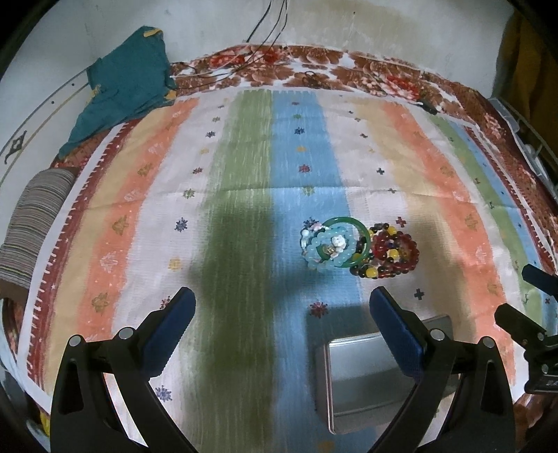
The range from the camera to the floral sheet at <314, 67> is 60.8 cm.
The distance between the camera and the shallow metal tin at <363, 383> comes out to 18.5 cm.
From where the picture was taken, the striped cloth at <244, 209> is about 30.8 cm away.
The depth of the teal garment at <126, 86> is 46.7 cm.
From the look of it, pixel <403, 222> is 29.7 cm from the camera.
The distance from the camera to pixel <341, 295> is 24.8 cm.
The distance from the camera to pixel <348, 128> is 42.7 cm.
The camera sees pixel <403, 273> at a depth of 25.7 cm.
